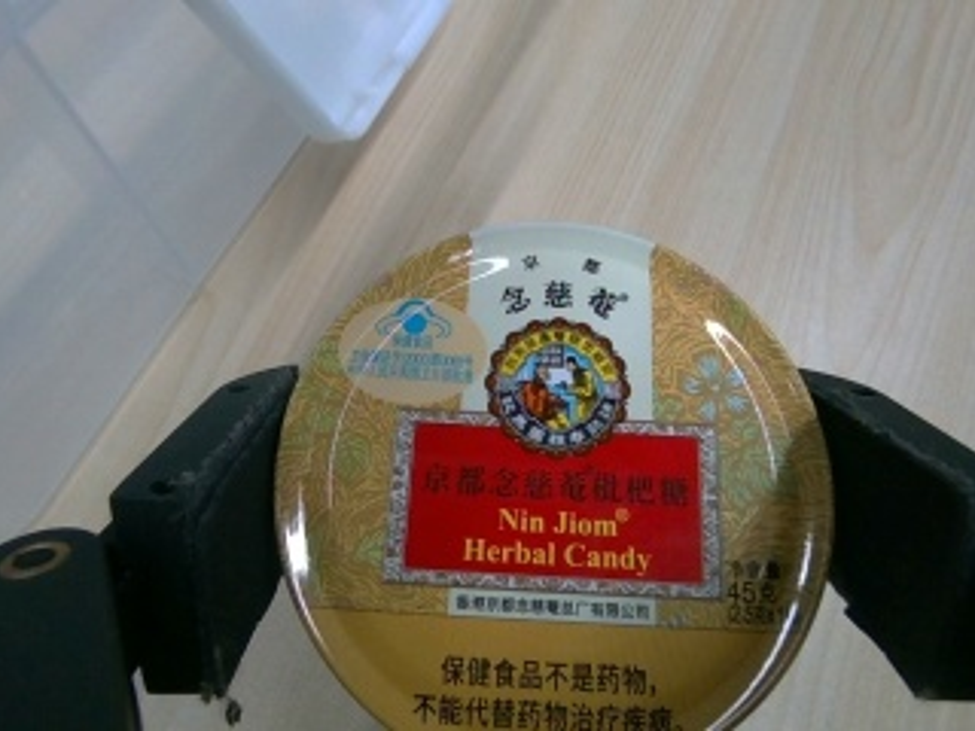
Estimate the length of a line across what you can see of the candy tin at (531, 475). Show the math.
Actual span ≈ 6.5 cm
Edges: (278, 472), (826, 479)
Span in the image = √((826 - 278)² + (479 - 472)²) = 548 px
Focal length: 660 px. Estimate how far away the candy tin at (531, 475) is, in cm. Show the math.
Distance from the camera = focal length × actual span / span in the image = 660 × 6.5 / 548 = 7.8 cm
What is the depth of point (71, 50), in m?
0.209
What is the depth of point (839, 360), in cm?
18.8
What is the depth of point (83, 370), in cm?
17.3
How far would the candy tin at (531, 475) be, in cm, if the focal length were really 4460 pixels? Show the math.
Distance from the camera = focal length × actual span / span in the image = 4460 × 6.5 / 548 = 52.9 cm
